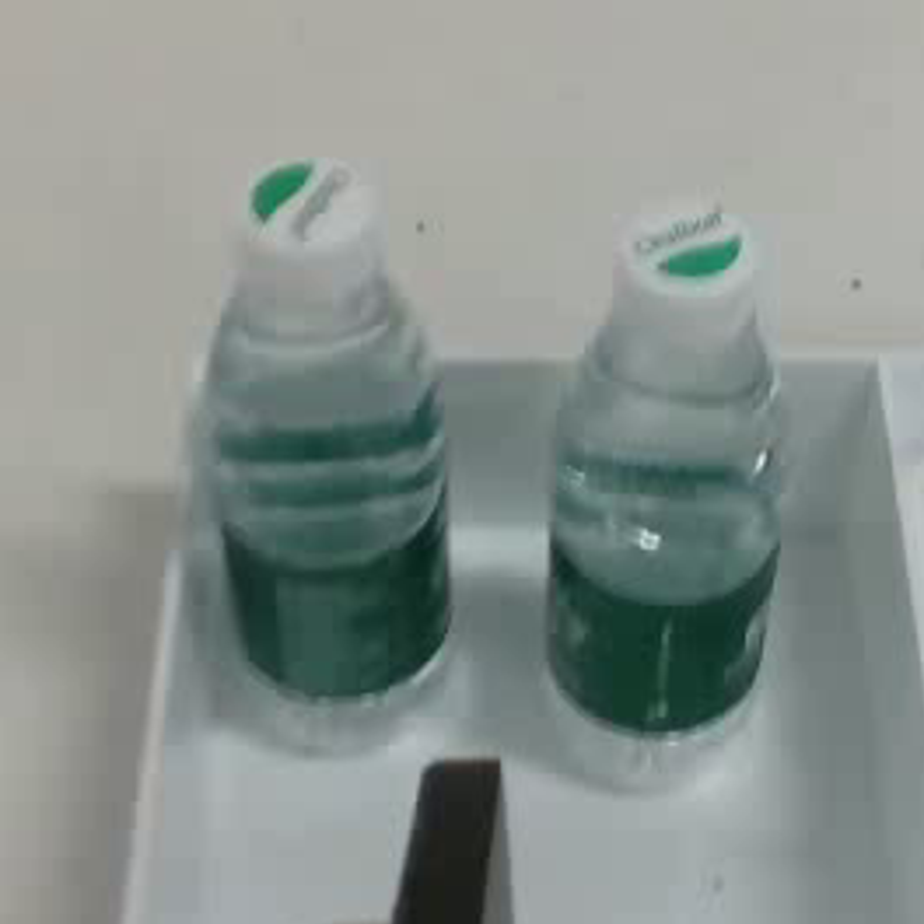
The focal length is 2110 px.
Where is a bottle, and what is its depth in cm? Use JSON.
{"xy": [670, 418], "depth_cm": 48.3}
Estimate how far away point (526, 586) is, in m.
0.63
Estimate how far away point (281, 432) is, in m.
0.49
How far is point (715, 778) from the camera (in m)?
0.59
